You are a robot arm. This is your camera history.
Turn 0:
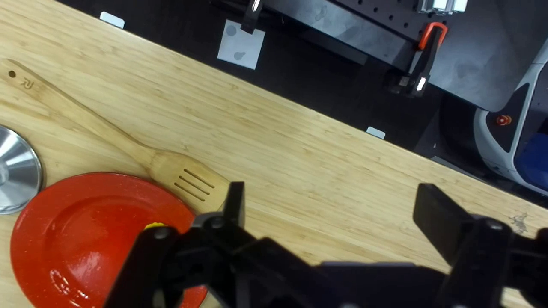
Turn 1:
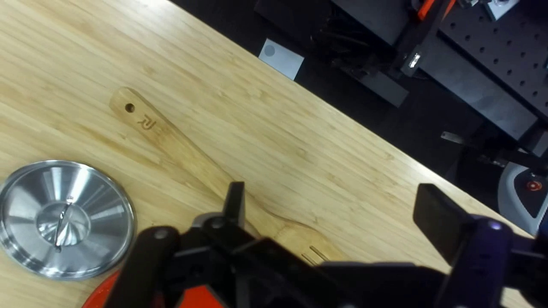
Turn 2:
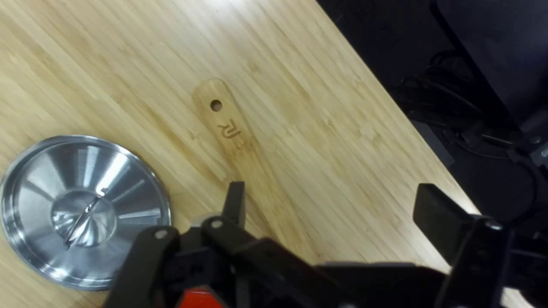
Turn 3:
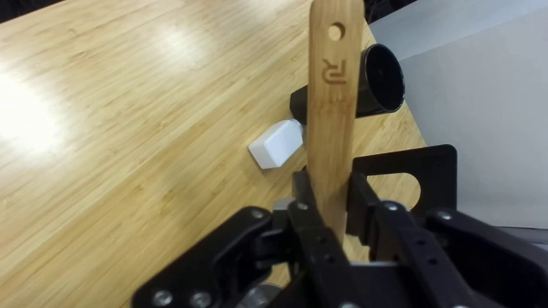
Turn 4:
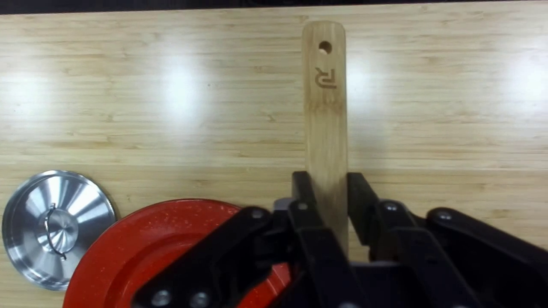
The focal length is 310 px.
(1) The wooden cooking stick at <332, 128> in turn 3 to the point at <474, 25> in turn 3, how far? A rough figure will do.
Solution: 644 mm.
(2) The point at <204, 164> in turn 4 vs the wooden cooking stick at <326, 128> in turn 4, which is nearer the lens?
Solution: The wooden cooking stick at <326, 128> in turn 4.
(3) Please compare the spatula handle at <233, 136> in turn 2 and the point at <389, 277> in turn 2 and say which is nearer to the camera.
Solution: The point at <389, 277> in turn 2.
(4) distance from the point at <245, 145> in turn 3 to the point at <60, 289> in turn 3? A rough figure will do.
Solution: 222 mm.
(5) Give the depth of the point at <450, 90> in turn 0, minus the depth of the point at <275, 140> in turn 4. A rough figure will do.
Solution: 203 mm.
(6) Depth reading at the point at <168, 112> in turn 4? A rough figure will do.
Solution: 310 mm.
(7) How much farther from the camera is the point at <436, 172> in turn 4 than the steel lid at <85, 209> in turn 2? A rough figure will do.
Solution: 74 mm.
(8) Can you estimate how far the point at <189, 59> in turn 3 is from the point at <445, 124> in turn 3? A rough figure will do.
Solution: 640 mm.
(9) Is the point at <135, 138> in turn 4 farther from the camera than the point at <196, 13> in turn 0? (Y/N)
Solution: N.
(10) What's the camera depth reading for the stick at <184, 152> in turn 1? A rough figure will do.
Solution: 281 mm.
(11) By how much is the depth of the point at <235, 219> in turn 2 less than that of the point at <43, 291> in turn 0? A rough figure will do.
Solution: 294 mm.
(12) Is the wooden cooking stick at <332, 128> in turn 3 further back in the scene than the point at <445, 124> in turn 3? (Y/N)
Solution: N.
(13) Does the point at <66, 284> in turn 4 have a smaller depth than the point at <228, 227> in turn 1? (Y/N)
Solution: N.
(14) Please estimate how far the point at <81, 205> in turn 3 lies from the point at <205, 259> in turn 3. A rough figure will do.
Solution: 223 mm.
